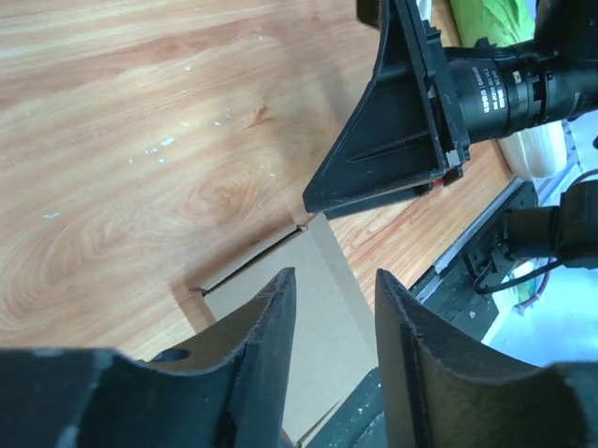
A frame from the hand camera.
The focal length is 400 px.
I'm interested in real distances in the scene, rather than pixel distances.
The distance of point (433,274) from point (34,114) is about 35.2 centimetres.
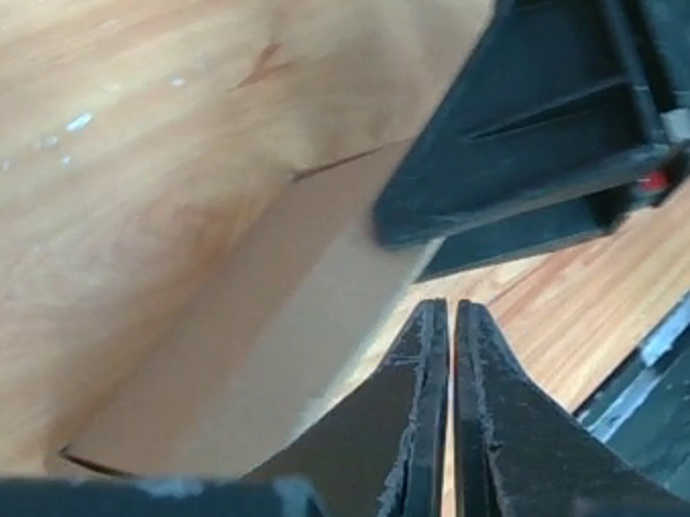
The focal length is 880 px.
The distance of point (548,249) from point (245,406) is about 12.8 centimetres.
